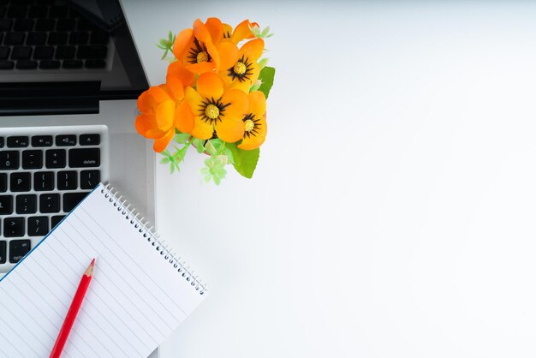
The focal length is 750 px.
Input: Would the orange flower near (217,109) go between two walls 7.9 cm apart? (Y/N)
Output: Y
Input: What would you say the width of the artificial flower bouquet is (centimetres)? Leave out the unit.
Output: 11.2
Input: Would the green leaf near (244,159) make it through a 5.4 cm-wide passage? (Y/N)
Output: Y
Input: Length of the notebook spiral binding (longest side) (centimetres)? Leave out the unit.
Output: 11.7
Input: From where this photo was taken, how far away is the orange flower near (217,109) (centimetres)? Leave out the unit.
Output: 54.4
Input: Report the point-to-point distance between the orange flower near (217,109) and the flower petal near (255,138). Report lengths in centimetres. Leave out the unit.
Output: 3.9
Input: What is the real-world size of the flower petal near (255,138) at its longest (centimetres)? Leave out the unit.
Output: 2.8
